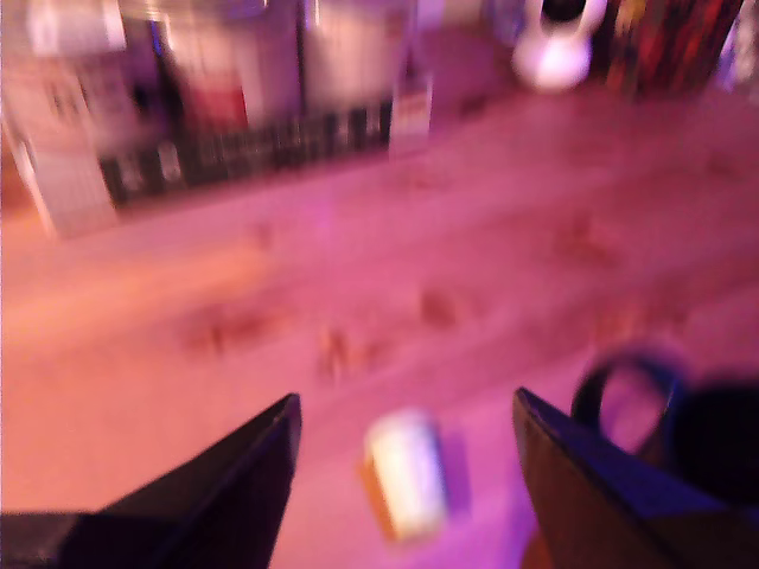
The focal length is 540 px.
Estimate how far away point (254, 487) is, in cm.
10.1
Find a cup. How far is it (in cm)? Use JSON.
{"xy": [718, 445], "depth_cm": 19.0}
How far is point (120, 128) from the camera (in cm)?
35.3
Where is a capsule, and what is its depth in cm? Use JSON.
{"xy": [406, 475], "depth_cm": 22.5}
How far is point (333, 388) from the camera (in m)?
0.29
